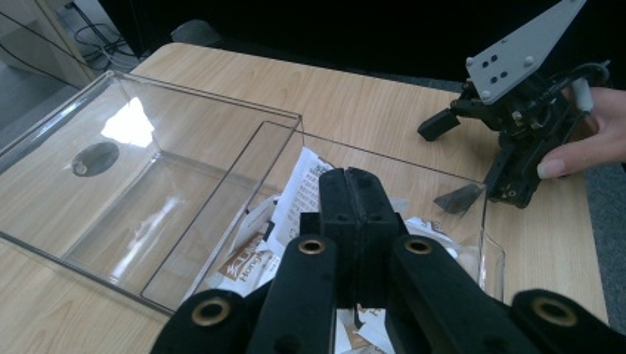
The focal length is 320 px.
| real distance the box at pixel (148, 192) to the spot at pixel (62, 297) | 0.115 m |
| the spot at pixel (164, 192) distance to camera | 0.334 m |
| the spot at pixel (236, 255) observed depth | 0.233 m |
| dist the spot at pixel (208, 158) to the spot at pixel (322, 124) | 0.139 m |
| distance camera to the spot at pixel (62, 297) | 0.270 m |
